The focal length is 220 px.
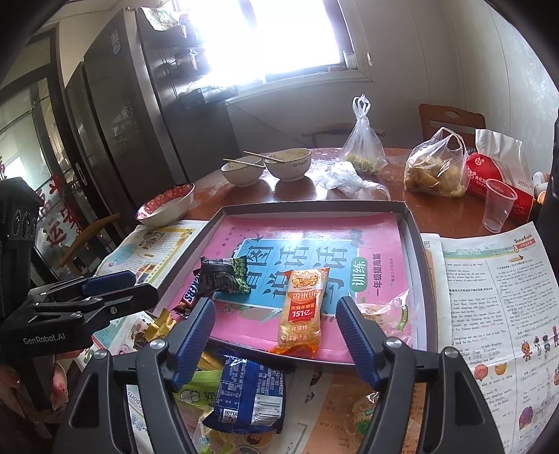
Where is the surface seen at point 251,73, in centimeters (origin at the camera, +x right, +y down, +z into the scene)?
(-16.5, -110.1, 104.6)

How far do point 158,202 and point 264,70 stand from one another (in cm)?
113.3

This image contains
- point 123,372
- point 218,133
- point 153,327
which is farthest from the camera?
point 218,133

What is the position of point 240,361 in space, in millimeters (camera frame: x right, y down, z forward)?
(-29, 91, 148)

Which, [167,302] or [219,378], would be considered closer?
[219,378]

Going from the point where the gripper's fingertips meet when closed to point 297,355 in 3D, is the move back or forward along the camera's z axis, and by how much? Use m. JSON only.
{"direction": "forward", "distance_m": 0.028}

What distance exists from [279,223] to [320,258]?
104mm

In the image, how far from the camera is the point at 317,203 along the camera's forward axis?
1.028 ft

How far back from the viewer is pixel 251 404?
0.416ft

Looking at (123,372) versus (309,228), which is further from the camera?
(309,228)

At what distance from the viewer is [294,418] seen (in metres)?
0.14

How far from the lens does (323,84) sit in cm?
95.2

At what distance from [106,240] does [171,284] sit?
173.0cm

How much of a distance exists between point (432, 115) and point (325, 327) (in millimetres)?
1142

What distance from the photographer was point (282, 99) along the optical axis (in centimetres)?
107.7

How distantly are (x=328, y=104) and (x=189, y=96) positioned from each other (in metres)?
0.77

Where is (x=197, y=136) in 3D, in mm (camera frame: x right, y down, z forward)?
(-414, -560, 956)

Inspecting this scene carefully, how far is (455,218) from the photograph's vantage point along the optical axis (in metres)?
0.27

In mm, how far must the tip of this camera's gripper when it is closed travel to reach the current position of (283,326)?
59

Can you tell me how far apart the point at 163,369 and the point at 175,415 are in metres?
0.02

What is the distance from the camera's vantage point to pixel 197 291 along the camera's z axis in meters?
0.23

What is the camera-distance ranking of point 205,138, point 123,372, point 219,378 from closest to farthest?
point 123,372 < point 219,378 < point 205,138

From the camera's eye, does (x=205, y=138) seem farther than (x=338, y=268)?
Yes

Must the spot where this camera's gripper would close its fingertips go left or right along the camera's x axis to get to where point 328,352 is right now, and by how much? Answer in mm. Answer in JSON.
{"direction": "right", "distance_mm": 44}

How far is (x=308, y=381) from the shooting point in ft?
0.53

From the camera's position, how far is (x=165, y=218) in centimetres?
43.3

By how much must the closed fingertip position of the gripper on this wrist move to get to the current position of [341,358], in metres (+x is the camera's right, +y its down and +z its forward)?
(0.054, 0.062, 0.031)
